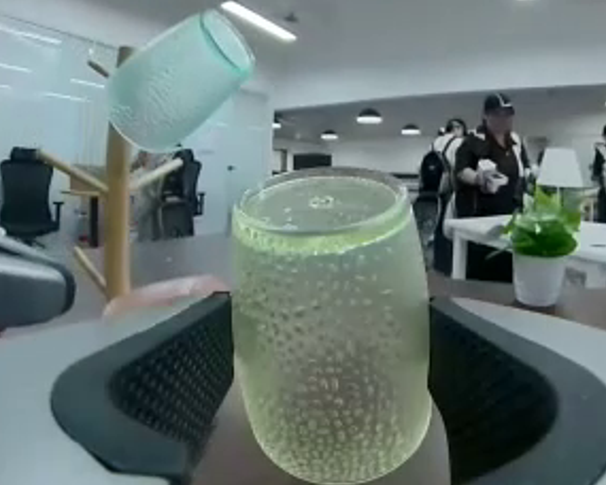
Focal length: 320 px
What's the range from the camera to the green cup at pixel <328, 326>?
The camera is 8cm from the green cup at pixel <328, 326>.
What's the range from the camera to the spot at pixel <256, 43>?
The camera is 456cm from the spot at pixel <256, 43>.
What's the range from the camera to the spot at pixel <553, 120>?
The camera is 445cm from the spot at pixel <553, 120>.
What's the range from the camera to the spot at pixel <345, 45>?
The camera is 435cm from the spot at pixel <345, 45>.
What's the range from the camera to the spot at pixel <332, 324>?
The camera is 8cm from the spot at pixel <332, 324>.
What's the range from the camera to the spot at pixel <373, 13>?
The camera is 393cm from the spot at pixel <373, 13>.
